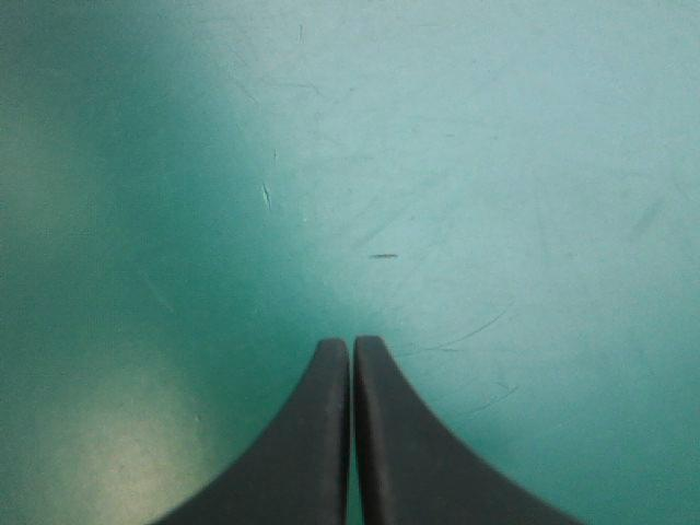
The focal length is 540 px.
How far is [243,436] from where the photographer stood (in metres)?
0.19

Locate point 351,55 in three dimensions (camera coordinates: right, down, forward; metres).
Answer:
(0.002, -0.072, 0.217)

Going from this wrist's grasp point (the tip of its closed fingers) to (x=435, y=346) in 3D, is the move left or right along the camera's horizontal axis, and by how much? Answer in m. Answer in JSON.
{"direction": "right", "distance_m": 0.031}

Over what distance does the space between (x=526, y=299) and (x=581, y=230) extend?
3.3cm

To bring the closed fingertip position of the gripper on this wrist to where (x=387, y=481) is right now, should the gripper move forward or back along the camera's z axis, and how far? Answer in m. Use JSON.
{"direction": "back", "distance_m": 0.054}

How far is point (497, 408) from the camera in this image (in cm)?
19.0

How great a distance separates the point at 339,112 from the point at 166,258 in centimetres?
8.7

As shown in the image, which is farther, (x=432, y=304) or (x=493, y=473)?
(x=432, y=304)

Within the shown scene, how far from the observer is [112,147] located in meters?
0.21

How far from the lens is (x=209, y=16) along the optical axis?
222 mm

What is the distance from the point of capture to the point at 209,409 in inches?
7.55

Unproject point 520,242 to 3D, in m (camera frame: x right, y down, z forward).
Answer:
(0.065, 0.003, 0.201)

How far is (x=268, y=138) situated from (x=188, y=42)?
5.3 centimetres

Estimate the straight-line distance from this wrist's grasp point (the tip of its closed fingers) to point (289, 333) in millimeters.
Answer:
80

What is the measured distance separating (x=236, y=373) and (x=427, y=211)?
0.09 m

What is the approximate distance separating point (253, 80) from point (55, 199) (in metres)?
0.09

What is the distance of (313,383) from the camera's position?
94mm

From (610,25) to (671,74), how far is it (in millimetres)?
30

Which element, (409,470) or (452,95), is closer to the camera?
(409,470)

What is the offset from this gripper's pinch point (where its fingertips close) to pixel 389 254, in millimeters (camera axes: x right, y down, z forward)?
(15, -24, 82)

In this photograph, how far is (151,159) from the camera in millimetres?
211

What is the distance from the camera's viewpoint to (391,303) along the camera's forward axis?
19.8cm

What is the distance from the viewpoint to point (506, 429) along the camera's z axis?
0.19 meters

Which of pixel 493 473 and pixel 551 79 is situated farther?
pixel 551 79

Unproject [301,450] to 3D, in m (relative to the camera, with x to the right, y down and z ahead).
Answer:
(-0.006, 0.029, 0.075)
